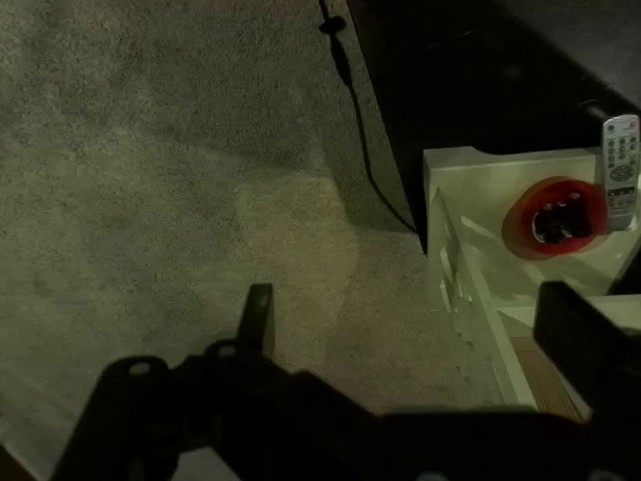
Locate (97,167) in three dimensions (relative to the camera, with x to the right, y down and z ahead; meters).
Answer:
(-0.605, -0.198, 1.320)

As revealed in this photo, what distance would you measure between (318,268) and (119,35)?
78.3 centimetres

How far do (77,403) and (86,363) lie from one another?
21.8 centimetres

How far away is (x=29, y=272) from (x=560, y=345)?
1.670m

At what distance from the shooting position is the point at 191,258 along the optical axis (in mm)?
1444

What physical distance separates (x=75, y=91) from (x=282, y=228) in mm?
629

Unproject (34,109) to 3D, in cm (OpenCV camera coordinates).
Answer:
(-73.5, -33.5, 125.2)

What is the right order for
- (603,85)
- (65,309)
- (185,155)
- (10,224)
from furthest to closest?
(65,309) > (10,224) > (185,155) > (603,85)

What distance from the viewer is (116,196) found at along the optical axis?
4.459 ft

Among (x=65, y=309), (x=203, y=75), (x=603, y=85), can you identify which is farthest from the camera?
(x=65, y=309)

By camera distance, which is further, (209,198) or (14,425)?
(14,425)

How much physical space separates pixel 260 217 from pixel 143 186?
0.330 metres

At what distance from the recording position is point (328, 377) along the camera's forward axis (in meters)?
1.638

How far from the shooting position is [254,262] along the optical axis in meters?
1.433

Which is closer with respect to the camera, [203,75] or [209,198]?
[203,75]

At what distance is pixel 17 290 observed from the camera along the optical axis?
154.5 cm

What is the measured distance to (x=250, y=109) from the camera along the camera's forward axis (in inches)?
47.85

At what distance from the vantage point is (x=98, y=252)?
1456 mm

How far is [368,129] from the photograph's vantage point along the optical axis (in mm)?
1219

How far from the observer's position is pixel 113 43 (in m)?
1.159

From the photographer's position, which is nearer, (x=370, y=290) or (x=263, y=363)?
(x=263, y=363)

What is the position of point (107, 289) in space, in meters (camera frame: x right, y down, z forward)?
(-0.665, 0.154, 1.521)

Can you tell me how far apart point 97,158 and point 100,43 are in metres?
0.298
